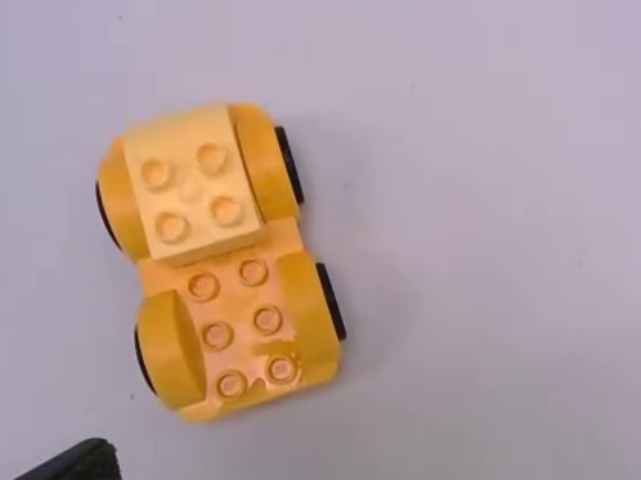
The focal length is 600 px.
If the wrist camera rolled 180 degrees about its lens axis, on which side of the black wheel @ x=321, y=269 would the pale yellow block @ x=195, y=200 appear, right or left?
=> Right.
After swapping the positions of the pale yellow block @ x=195, y=200 and the black wheel @ x=321, y=269 in an editor, which side of the pale yellow block @ x=195, y=200 is the black wheel @ x=321, y=269 on, right or left?
=> Left.
